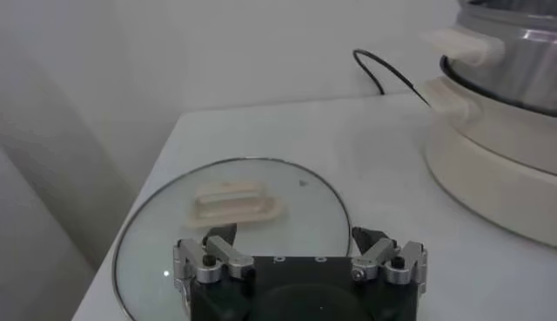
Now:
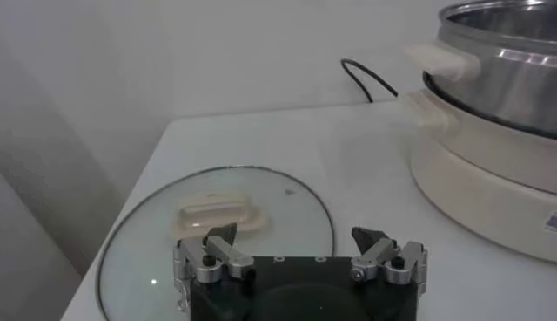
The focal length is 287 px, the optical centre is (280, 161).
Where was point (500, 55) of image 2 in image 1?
[525, 37]
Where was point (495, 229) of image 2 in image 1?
[517, 219]
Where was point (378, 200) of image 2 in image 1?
[393, 190]
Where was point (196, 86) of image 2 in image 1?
[206, 79]
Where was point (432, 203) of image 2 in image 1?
[449, 194]
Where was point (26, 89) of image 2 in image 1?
[40, 83]
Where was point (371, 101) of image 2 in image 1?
[383, 93]
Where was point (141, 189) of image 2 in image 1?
[154, 181]
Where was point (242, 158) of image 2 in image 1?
[254, 150]
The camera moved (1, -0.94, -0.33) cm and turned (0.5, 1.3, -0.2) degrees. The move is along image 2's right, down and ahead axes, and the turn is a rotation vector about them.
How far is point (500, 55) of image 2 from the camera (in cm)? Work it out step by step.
Match in image 1: (525, 37)
Lens distortion: small
Corrected for the turn = (525, 37) rotated by (-0.5, -1.3, 0.2) degrees = (514, 43)
Shift in x = 514 − 500 = 14 px
Pixels from centre = 514 − 280 = 234 px
Depth = (focal length × move right − pixels from centre × move ahead) ÷ shift = (287 × 1 − 234 × (-0.33)) ÷ 14 = (287 − (-77.22)) ÷ 14 = 364.22 ÷ 14 = 26.0 cm
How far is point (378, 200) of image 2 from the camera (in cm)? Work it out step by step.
Match in image 1: (393, 190)
Lens distortion: small
Corrected for the turn = (393, 190) rotated by (-0.5, -1.3, 0.2) degrees = (386, 193)
Shift in x = 386 − 378 = 8 px, too small to triangulate
Depth ≈ 40.4 cm
